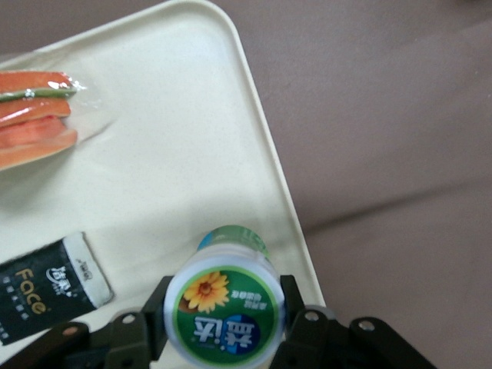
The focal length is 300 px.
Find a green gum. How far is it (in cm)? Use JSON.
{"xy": [222, 313], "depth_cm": 12.8}
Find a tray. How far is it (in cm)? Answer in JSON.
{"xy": [184, 114], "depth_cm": 20.7}
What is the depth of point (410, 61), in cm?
20.2
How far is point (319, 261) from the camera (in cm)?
21.8
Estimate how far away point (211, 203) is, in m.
0.214
